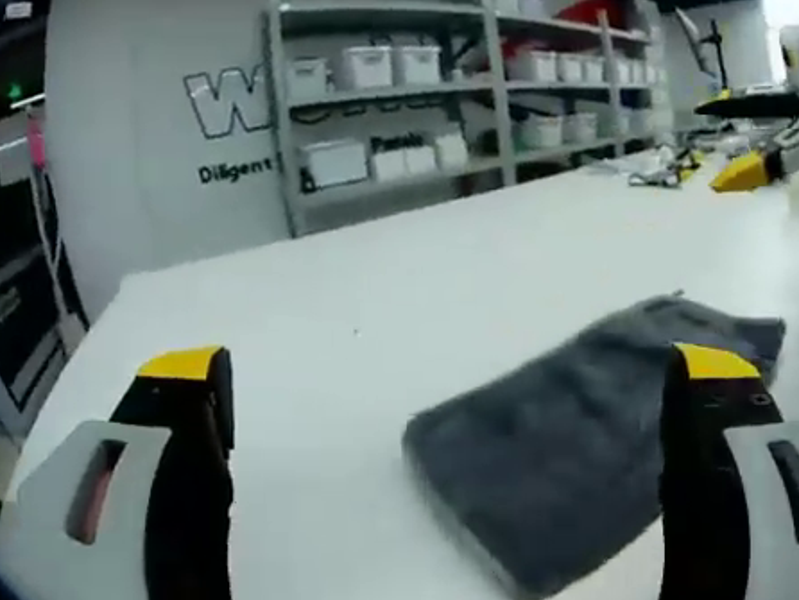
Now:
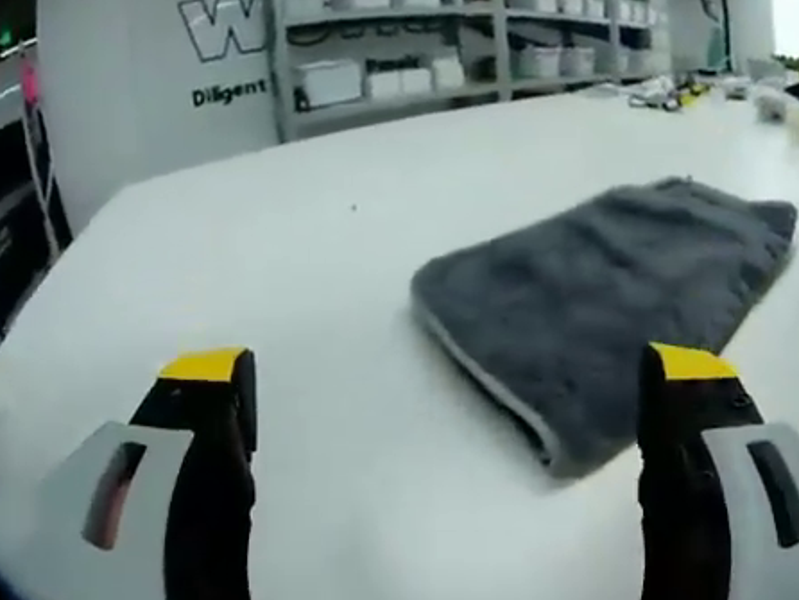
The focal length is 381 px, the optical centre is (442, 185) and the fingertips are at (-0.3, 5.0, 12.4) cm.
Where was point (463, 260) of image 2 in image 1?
[449, 414]
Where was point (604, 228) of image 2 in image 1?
[585, 372]
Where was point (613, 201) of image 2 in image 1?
[598, 336]
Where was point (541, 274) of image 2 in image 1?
[521, 428]
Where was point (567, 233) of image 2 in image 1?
[547, 380]
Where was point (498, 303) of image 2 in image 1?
[481, 460]
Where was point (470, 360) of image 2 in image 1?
[457, 521]
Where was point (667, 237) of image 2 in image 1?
[645, 378]
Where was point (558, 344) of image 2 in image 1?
[531, 503]
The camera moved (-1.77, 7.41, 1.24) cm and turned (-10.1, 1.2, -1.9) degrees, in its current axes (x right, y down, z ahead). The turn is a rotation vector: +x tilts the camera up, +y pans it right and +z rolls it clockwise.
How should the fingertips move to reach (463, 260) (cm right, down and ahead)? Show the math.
Match in image 1: (449, 414)
Lens distortion: too large to triangulate
Estimated depth: about 27.1 cm
Right of the camera: about 1.5 cm
Down from the camera: about 5.5 cm
Offset = (right, down, depth) - fingertips = (1.5, 5.5, 27.1) - (-0.3, 5.0, 12.4) = (1.8, 0.5, 14.7) cm
Would the fingertips close on that exact spot? no
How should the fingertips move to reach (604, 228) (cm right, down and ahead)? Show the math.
Match in image 1: (585, 372)
Lens distortion: too large to triangulate
Estimated depth: about 28.5 cm
Right of the camera: about 13.0 cm
Down from the camera: about 3.5 cm
Offset = (right, down, depth) - fingertips = (13.0, 3.5, 28.5) - (-0.3, 5.0, 12.4) = (13.3, -1.5, 16.1) cm
Would the fingertips close on that exact spot? no
